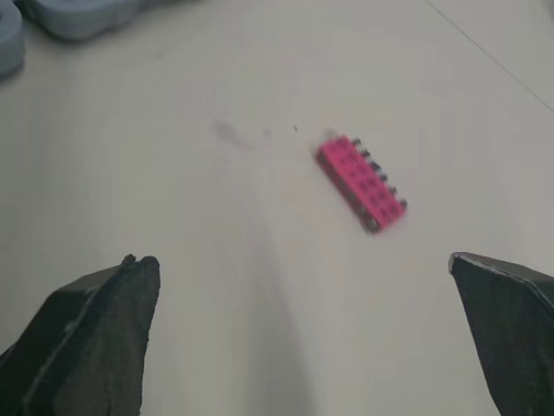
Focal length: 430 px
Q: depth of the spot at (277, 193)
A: 18.6 centimeters
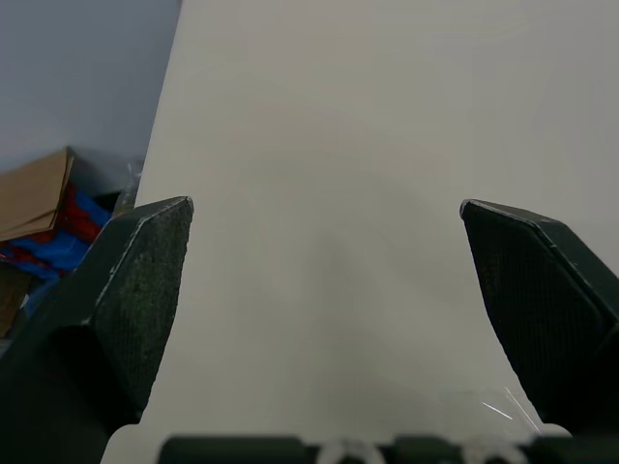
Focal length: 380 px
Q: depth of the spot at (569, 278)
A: 6.1 centimeters
